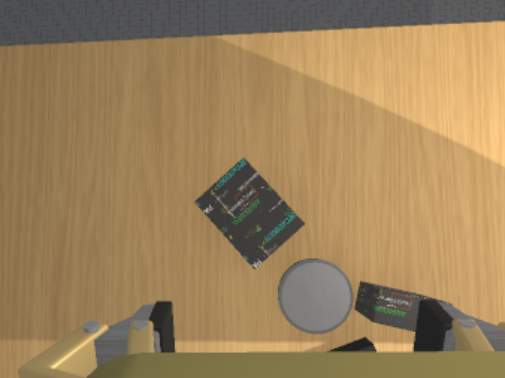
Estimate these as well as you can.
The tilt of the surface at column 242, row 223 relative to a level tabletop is 0 degrees.
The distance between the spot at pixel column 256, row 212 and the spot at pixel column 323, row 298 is 0.123 metres.
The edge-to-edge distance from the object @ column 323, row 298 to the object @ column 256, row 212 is 0.026 metres.
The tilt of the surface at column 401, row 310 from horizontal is 0 degrees.
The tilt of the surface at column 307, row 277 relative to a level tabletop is 0 degrees.
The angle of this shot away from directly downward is 9 degrees.
